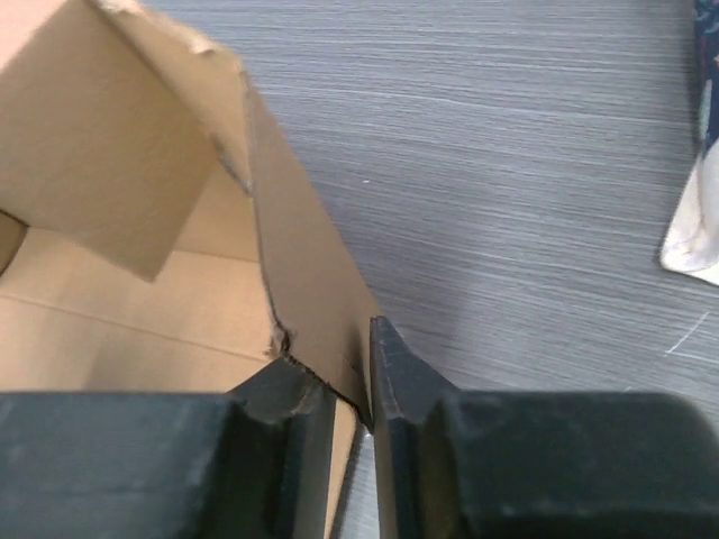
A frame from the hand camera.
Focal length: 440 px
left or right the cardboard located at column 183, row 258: left
